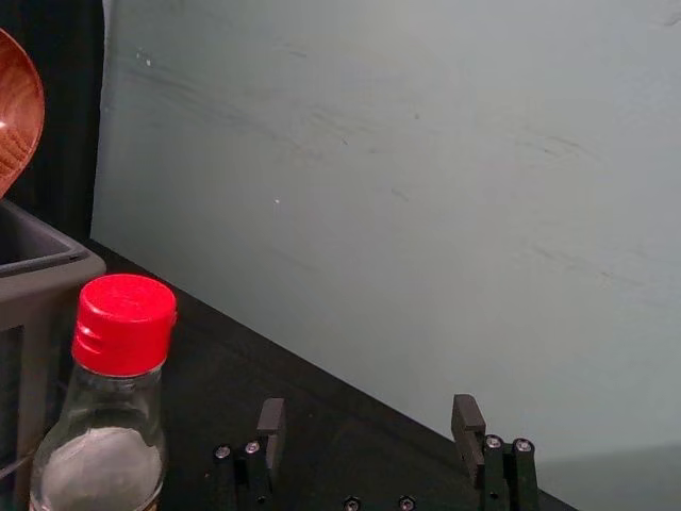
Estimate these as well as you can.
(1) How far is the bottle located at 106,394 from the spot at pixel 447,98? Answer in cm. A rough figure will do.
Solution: 58cm
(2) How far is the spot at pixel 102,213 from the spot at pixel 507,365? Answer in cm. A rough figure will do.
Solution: 85cm
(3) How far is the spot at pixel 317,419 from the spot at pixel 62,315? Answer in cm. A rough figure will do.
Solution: 24cm
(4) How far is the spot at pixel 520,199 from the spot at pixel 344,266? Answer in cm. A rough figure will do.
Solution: 30cm
